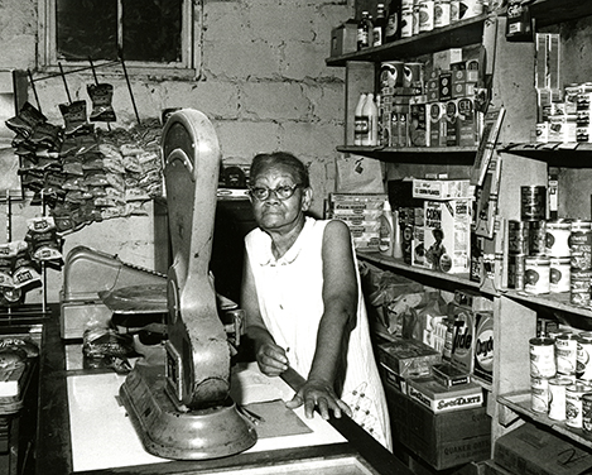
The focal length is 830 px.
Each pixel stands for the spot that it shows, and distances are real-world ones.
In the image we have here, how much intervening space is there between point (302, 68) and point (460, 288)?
6.22ft

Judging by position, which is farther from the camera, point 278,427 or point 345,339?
point 345,339

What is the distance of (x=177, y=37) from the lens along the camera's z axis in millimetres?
5167

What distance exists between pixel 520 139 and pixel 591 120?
0.52m

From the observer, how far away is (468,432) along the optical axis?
3642 millimetres

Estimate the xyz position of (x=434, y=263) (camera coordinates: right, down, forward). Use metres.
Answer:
(0.67, 0.12, 3.93)

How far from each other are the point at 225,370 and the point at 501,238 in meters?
1.88

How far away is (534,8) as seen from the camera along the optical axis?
3.10 meters

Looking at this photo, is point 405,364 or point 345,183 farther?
point 345,183

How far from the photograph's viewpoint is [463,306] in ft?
12.9

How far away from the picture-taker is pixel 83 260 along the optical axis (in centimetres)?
337

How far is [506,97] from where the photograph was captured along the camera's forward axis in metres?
3.28

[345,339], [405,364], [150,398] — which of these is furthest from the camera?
[405,364]

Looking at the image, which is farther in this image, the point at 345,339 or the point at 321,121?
the point at 321,121

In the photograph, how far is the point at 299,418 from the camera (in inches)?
78.6

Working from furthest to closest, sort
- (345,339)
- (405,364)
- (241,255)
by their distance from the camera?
(241,255)
(405,364)
(345,339)

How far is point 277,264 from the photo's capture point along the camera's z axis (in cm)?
309

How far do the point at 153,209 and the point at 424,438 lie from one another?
228 cm

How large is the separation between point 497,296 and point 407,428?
3.04 feet

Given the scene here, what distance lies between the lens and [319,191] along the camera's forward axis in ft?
18.0

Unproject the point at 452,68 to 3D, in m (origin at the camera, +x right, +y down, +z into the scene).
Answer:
(0.73, -0.79, 3.84)

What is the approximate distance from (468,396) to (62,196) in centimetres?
271

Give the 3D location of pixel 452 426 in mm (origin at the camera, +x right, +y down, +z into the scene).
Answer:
(693, 835, 3619)
